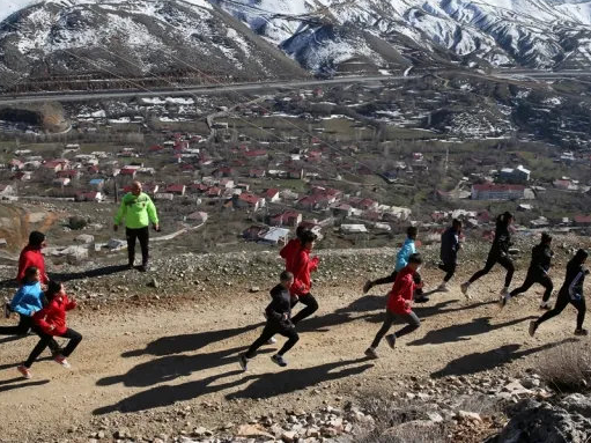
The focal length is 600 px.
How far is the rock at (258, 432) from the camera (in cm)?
583.6
